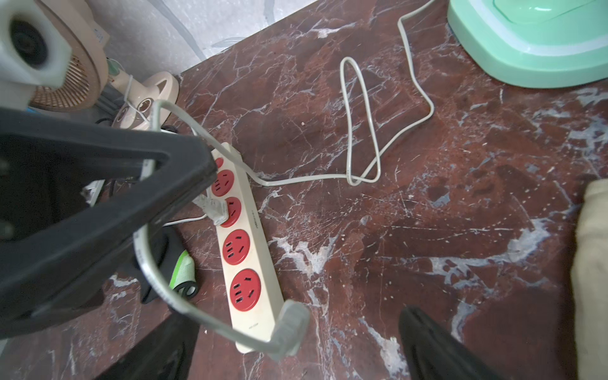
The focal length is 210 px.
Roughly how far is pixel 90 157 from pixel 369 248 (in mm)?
207

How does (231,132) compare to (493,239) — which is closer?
(493,239)

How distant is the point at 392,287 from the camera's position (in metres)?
0.189

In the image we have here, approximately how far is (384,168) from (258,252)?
0.160 metres

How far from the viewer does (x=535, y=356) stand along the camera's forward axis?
0.465 feet

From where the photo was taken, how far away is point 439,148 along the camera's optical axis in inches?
8.52

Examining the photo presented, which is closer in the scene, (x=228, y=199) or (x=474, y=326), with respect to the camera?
(x=474, y=326)

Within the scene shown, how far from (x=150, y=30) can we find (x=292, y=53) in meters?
0.381

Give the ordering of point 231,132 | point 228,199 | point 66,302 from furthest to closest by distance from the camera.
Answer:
point 231,132
point 228,199
point 66,302

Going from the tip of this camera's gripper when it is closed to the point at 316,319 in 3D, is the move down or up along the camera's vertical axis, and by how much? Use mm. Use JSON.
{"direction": "down", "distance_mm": 64}

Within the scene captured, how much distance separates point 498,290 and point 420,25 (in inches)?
11.94

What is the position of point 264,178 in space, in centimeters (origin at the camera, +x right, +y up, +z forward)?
(-4.5, 1.7, 30.0)

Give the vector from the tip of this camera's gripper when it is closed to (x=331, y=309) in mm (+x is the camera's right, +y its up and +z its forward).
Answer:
(32, -54, 107)

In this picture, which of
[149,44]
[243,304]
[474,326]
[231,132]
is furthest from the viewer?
[149,44]

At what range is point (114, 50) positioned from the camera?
0.546 m

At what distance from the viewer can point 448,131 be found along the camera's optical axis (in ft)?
0.718

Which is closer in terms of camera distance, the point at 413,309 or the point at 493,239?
the point at 413,309

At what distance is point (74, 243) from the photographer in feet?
0.216

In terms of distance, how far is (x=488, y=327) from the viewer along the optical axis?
155 millimetres

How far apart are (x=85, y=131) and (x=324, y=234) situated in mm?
198

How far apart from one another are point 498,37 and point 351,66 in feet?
0.514

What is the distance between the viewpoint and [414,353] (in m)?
0.084

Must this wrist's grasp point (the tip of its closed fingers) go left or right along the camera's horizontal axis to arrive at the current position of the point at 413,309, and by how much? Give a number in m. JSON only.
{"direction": "right", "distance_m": 0.047}

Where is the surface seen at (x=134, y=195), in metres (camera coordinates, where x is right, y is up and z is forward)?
(-0.060, -0.001, 0.079)

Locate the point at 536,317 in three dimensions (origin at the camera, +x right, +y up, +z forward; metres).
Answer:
(0.166, -0.081, 0.148)

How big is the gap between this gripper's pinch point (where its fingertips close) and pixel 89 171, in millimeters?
111

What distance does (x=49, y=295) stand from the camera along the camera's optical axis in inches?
2.75
